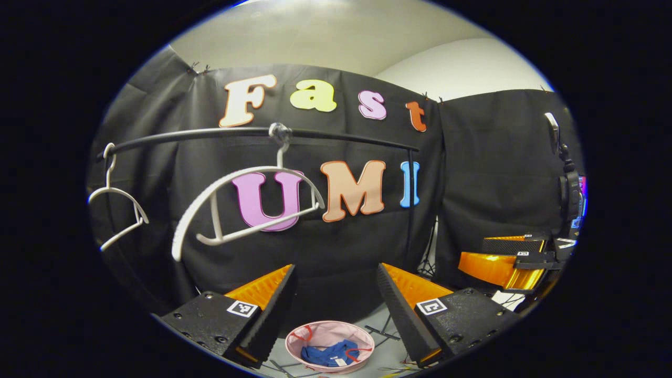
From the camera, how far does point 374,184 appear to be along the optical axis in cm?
75.7

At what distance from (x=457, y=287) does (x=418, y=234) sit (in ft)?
2.189

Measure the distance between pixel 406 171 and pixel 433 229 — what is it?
0.509m

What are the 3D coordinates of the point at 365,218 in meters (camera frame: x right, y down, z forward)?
(0.139, 0.142, 0.750)

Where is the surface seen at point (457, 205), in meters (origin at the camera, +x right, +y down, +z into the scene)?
(0.785, 0.099, 0.871)

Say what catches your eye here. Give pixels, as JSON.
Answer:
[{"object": "pink hamper", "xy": [294, 340]}, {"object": "dark rail", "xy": [210, 134]}, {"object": "blue clothes", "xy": [331, 353]}]

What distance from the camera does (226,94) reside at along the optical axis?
0.555m

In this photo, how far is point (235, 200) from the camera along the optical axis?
1.922 feet

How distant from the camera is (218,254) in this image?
539 millimetres

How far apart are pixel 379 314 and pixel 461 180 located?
1158 millimetres

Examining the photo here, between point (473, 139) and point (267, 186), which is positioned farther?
point (473, 139)

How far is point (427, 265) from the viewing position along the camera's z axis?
3.284ft

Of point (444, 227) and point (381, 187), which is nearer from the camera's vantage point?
point (381, 187)

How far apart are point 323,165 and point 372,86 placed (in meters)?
0.632

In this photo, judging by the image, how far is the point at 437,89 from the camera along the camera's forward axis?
0.954 metres

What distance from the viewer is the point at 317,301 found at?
0.663m

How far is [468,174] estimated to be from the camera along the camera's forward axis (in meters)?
0.809

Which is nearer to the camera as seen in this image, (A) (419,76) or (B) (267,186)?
(B) (267,186)
